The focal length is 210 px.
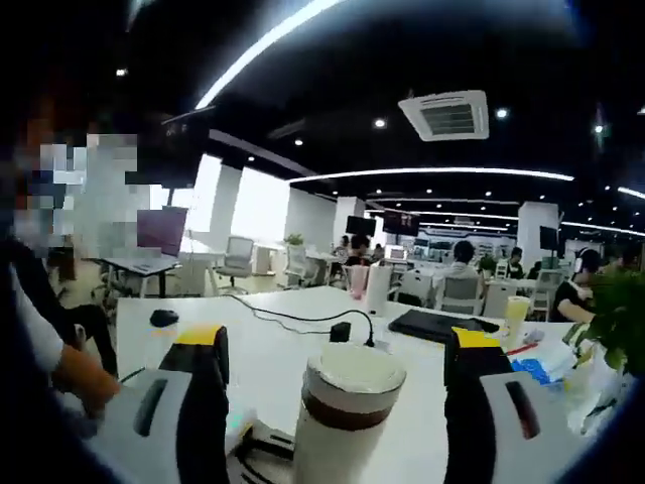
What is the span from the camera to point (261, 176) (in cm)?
531.9

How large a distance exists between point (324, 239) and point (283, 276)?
9.617 ft

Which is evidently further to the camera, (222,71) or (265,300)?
(222,71)

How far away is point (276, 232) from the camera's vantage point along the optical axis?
5742mm

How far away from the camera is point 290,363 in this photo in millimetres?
418

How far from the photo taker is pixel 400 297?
2.67m

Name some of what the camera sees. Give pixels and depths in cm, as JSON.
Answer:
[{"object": "white table", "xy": [282, 353], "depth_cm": 45.9}]

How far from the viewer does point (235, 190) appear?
4.66 metres

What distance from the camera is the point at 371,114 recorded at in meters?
2.67

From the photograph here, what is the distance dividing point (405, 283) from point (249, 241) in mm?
2438

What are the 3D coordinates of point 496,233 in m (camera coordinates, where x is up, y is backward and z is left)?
(0.024, -4.867, -4.697)

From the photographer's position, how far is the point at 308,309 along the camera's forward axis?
85.1 cm

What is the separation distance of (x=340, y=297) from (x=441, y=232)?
5450mm

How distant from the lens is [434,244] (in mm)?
5427

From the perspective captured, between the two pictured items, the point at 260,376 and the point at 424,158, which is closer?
the point at 260,376

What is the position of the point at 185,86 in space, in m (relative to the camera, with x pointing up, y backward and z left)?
(2.071, -1.864, 2.076)

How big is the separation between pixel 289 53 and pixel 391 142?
2.26 meters

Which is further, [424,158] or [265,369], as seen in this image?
[424,158]
